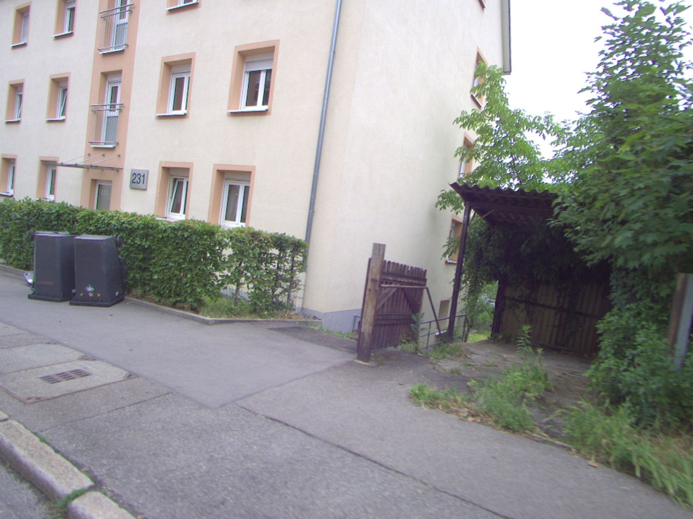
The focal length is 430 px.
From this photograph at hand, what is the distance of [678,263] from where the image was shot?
12.8ft

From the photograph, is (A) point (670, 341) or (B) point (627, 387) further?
(B) point (627, 387)

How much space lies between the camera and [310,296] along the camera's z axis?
8.61 metres

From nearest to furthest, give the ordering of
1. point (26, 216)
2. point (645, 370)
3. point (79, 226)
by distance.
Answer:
point (645, 370) → point (79, 226) → point (26, 216)

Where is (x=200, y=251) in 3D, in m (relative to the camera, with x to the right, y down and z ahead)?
(-2.12, -0.10, 6.31)

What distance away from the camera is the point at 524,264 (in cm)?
951

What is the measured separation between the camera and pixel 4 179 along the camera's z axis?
16.6m

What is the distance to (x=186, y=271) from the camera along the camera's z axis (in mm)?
6382

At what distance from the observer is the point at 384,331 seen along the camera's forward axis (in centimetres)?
566

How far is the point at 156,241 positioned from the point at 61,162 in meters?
10.0

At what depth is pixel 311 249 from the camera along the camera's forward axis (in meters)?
8.61

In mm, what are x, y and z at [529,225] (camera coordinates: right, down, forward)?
(3740, -660, 8664)

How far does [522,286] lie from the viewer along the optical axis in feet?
34.4

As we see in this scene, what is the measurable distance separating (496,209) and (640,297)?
2813 millimetres

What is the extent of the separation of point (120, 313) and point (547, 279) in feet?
26.4

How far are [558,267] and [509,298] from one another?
2196mm

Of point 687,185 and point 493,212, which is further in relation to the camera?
point 493,212

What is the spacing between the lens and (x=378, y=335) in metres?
5.58

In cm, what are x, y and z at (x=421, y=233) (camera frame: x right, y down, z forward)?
(209, -70, 1182)

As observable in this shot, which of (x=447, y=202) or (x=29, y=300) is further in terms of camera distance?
(x=447, y=202)

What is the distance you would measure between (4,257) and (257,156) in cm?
606

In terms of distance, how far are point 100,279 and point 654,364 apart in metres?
7.02

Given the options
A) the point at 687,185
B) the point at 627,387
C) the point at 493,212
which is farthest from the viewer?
the point at 493,212
